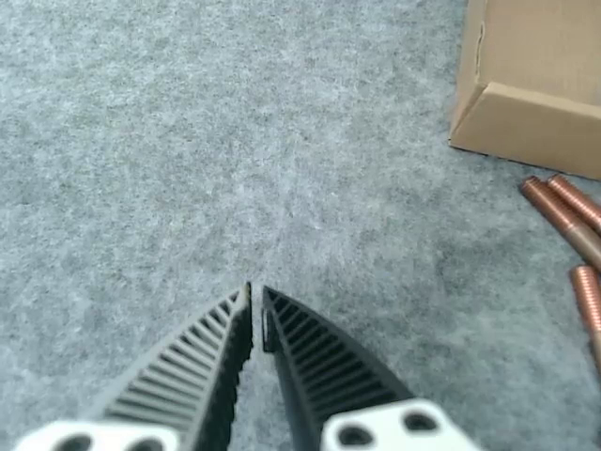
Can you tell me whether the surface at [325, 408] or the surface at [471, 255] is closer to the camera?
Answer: The closer one is the surface at [325, 408].
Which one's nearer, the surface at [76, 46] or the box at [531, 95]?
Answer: I'd say the box at [531, 95].
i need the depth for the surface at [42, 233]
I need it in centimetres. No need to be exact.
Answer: Looks like 19 centimeters.
